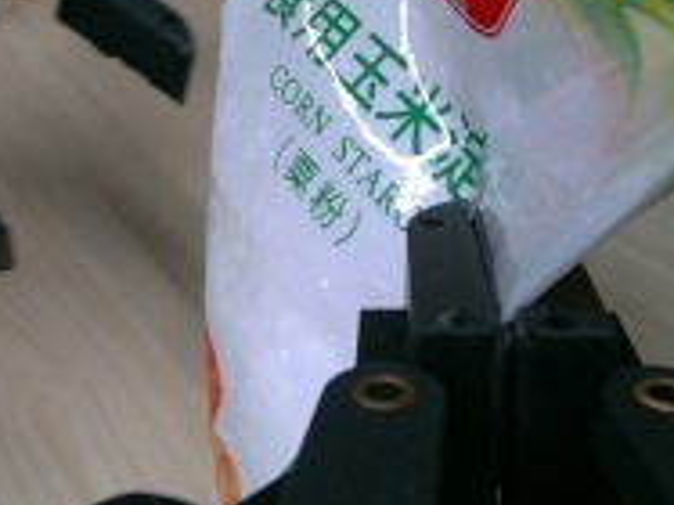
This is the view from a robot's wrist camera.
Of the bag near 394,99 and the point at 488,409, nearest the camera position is the point at 488,409.
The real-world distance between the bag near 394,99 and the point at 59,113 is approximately 9.8 inches.
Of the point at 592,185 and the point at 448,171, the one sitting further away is the point at 448,171.
